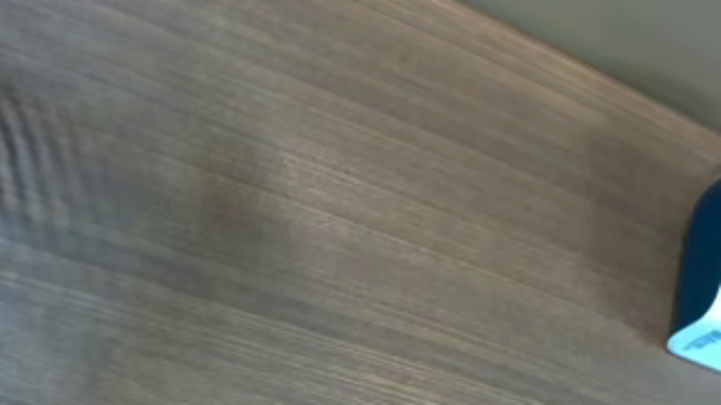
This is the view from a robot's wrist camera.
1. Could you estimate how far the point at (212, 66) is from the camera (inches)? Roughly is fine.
The camera sees the point at (212, 66) at a depth of 17 in.
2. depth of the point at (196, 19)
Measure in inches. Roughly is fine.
The point at (196, 19) has a depth from the camera of 18 in.
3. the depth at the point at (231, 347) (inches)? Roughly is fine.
From the viewpoint of this photo, the point at (231, 347) is 15 in away.
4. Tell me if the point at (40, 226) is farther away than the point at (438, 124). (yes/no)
No
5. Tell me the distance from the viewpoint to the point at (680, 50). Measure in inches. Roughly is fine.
The distance from the camera to the point at (680, 50) is 19 in.
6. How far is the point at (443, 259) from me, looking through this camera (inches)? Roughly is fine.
Relative to the camera, the point at (443, 259) sits at a depth of 17 in.
